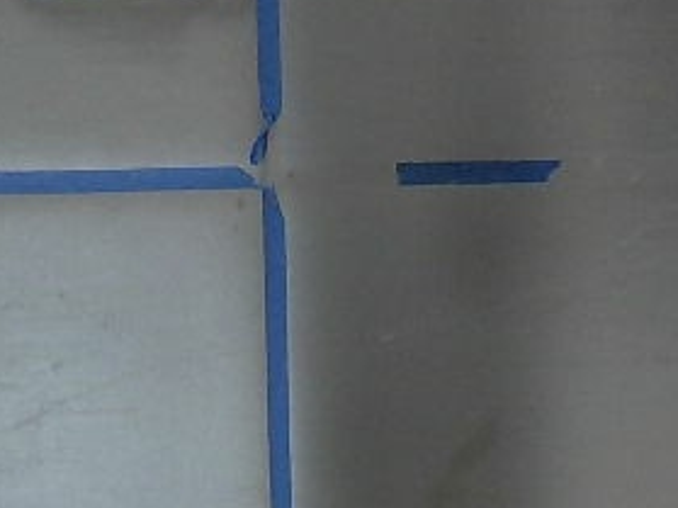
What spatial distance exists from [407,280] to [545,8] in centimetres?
13.6

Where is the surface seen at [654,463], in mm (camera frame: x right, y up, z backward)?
(153, -101, -537)

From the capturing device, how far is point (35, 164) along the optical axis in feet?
1.668

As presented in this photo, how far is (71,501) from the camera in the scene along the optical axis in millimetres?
522

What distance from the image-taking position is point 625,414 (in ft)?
1.751

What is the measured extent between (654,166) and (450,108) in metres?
0.099

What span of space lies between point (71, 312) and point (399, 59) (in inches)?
7.37

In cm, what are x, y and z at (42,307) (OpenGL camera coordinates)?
(-13.5, -2.5, -51.4)

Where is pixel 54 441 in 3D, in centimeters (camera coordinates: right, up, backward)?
(-13.3, -8.7, -51.9)

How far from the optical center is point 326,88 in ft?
1.683

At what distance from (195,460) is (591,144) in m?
0.235

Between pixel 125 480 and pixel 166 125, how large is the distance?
0.166 m

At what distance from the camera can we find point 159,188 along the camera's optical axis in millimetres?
512

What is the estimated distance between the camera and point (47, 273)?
1.682ft

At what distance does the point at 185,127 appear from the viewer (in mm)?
511

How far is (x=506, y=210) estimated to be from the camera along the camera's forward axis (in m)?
0.522

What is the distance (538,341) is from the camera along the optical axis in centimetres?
52.8

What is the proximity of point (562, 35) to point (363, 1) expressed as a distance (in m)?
0.091
